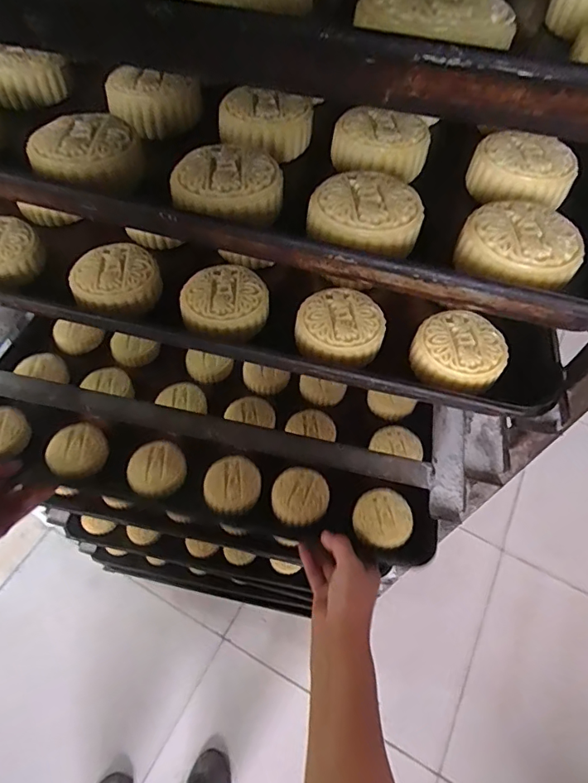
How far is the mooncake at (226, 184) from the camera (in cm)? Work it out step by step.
Edges: (171, 172), (283, 192)
Physical size ≈ 6.9 cm
Size in pixels = √((283 − 171)² + (192 − 172)²) = 114 px
Focal length ≈ 480 px
Distance = focal length × physical size / size in pixels = 480 × 6.9 / 114 = 29.1 cm
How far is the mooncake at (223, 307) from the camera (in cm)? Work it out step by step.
Edges: (178, 302), (269, 302)
Physical size ≈ 7.0 cm
Size in pixels = 269 − 178 = 91 px
Distance = focal length × physical size / size in pixels = 480 × 7.0 / 91 = 36.9 cm
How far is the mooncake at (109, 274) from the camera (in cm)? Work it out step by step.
Edges: (67, 279), (162, 279)
Physical size ≈ 7.4 cm
Size in pixels = 162 − 67 = 95 px
Distance = focal length × physical size / size in pixels = 480 × 7.4 / 95 = 37.4 cm
